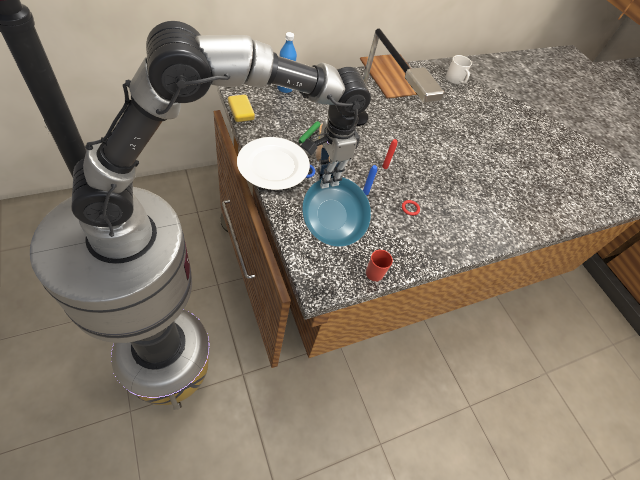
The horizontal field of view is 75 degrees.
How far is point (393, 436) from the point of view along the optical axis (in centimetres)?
193.1

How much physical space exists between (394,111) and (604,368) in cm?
181.6

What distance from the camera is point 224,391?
1933 mm

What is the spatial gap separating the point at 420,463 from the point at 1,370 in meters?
1.899

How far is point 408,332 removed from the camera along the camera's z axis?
7.332 ft

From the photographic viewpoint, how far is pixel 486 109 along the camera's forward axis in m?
1.914

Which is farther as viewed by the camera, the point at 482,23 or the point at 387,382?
the point at 482,23

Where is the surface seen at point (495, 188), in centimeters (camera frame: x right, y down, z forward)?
(68.1, -20.0, 163.1)

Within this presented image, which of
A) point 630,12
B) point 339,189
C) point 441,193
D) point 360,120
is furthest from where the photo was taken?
point 630,12

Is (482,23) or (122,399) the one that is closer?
(122,399)

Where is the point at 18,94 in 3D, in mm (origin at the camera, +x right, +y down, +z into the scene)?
(-1365, -659, 1902)

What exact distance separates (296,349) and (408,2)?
1.915 meters

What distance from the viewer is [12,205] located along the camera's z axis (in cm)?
231.6

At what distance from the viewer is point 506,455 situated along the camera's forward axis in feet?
6.418

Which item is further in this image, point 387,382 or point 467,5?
point 467,5

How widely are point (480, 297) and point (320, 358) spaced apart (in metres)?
0.901

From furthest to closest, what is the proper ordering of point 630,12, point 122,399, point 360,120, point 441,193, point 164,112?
point 630,12
point 122,399
point 360,120
point 441,193
point 164,112

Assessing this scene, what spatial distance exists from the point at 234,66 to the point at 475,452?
1.978 meters

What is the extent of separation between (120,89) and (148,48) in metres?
1.606

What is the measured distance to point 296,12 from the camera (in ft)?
6.772

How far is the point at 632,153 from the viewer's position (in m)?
1.888

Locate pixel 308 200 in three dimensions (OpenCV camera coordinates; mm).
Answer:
(-29, -100, 1063)

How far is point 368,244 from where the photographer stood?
4.566 feet
